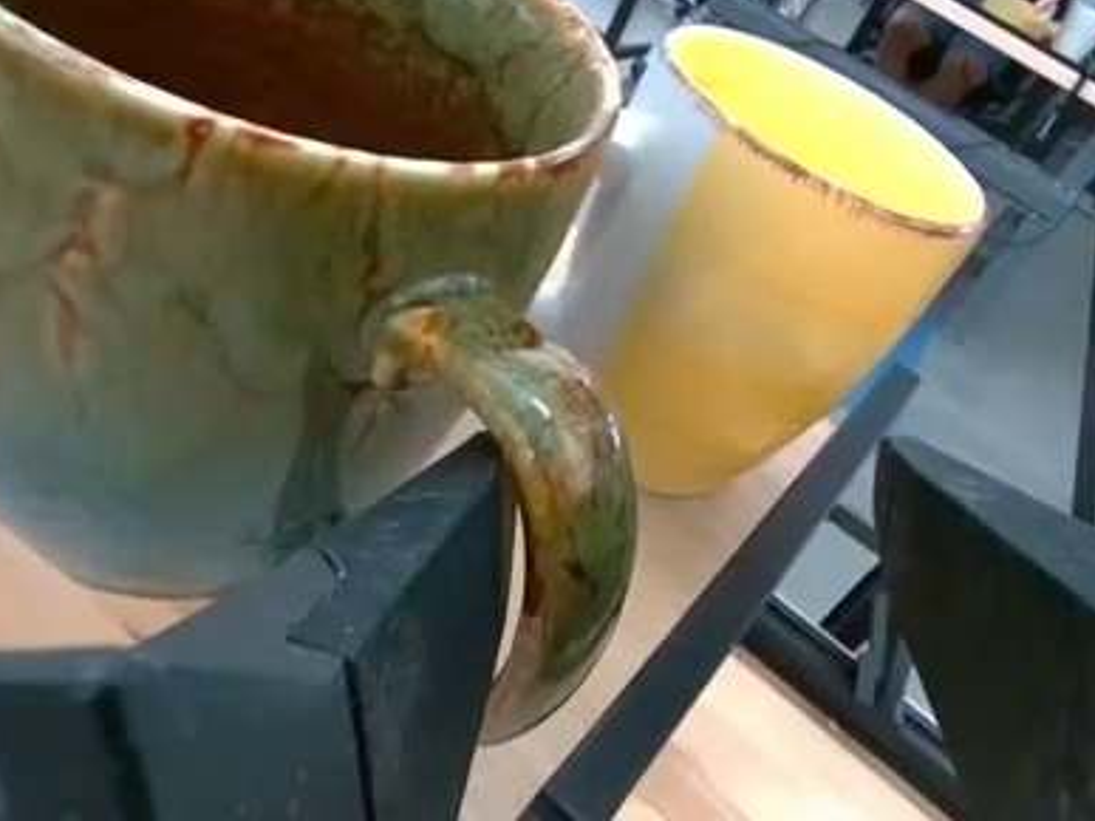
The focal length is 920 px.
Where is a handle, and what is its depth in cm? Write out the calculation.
Position in the image: (454, 338)
Edge pixels: (459, 279), (580, 680)
Span in the image = √((580 - 459)² + (680 - 279)²) = 419 px
True span ≈ 4.8 cm
Distance from the camera = focal length · true span / span in the image = 920 · 4.8 / 419 = 10.5 cm
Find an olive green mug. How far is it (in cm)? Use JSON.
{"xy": [97, 210], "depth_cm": 9.4}
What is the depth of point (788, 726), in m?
0.416
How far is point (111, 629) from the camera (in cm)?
31.6
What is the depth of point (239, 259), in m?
0.097
